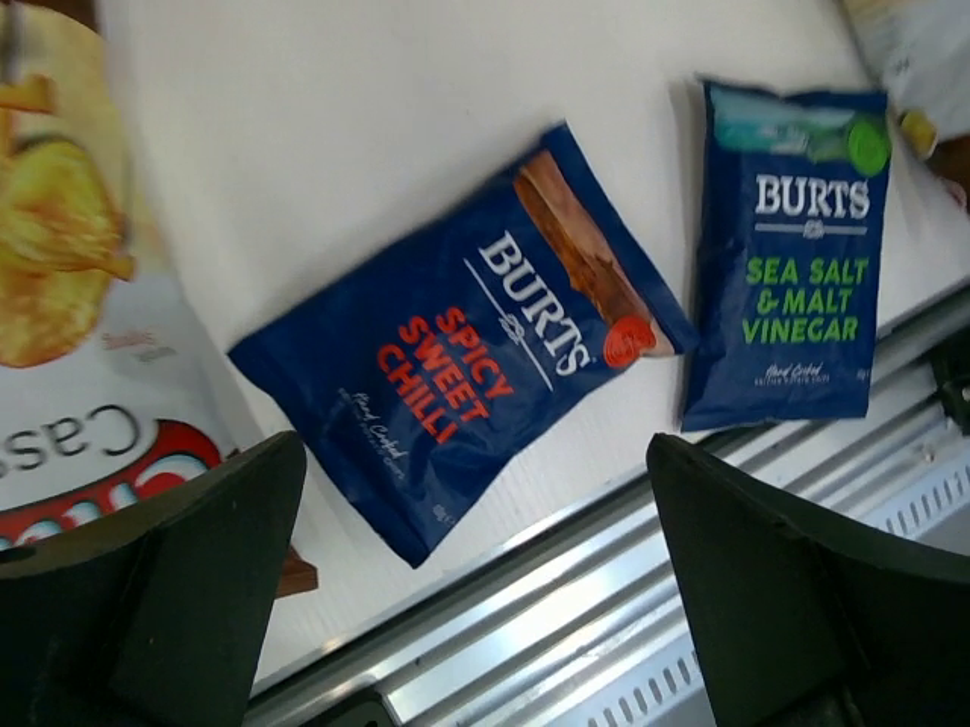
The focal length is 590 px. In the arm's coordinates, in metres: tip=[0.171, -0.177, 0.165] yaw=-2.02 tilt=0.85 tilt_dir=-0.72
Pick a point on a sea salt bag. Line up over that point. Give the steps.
Sea salt bag: at (788, 250)
Where the gripper would land: (401, 395)
Gap right in the image ≈ 0.210 m
Gap up in the image ≈ 0.077 m
Image right, in the arm's axes = (cos(yaw), sin(yaw)) = (cos(-2.02), sin(-2.02)) = (-0.434, -0.901)
Image up, in the arm's axes = (-sin(yaw), cos(yaw)) = (0.901, -0.434)
Move = gap right · image right + gap up · image up = 0.210 · (-0.434, -0.901) + 0.077 · (0.901, -0.434) = (-0.022, -0.223) m
New position = tip + move = (0.171, -0.177) + (-0.022, -0.223) = (0.149, -0.400) m
Distance to move = √((-0.022)² + (-0.223)²) = 0.224 m
Lined up to begin with (within 0.02 m)? 0.224 ≥ 0.02, so no
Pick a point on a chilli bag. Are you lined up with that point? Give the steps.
Chilli bag: at (470, 341)
Where the gripper would land: (401, 395)
Gap right in the image ≈ 0.031 m
Gap up in the image ≈ 0.025 m
Image right, in the arm's axes = (cos(yaw), sin(yaw)) = (cos(-2.02), sin(-2.02)) = (-0.434, -0.901)
Image up, in the arm's axes = (-sin(yaw), cos(yaw)) = (0.901, -0.434)
Move = gap right · image right + gap up · image up = 0.031 · (-0.434, -0.901) + 0.025 · (0.901, -0.434) = (0.009, -0.039) m
New position = tip + move = (0.171, -0.177) + (0.009, -0.039) = (0.180, -0.216) m
Distance to move = √(0.009² + (-0.039)²) = 0.040 m
Lined up (within 0.02 m)? 0.040 ≥ 0.02, so no
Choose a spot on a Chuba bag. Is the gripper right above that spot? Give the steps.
Chuba bag: at (61, 303)
Where the gripper would land: (401, 395)
Gap right in the image ≈ -0.121 m
Gap up in the image ≈ 0.037 m
Image right, in the arm's axes = (cos(yaw), sin(yaw)) = (cos(-2.02), sin(-2.02)) = (-0.434, -0.901)
Image up, in the arm's axes = (-sin(yaw), cos(yaw)) = (0.901, -0.434)
Move = gap right · image right + gap up · image up = -0.121 · (-0.434, -0.901) + 0.037 · (0.901, -0.434) = (0.086, 0.093) m
New position = tip + move = (0.171, -0.177) + (0.086, 0.093) = (0.257, -0.084) m
Distance to move = √(0.086² + 0.093²) = 0.127 m
Lined up (within 0.02 m)? 0.127 ≥ 0.02, so no
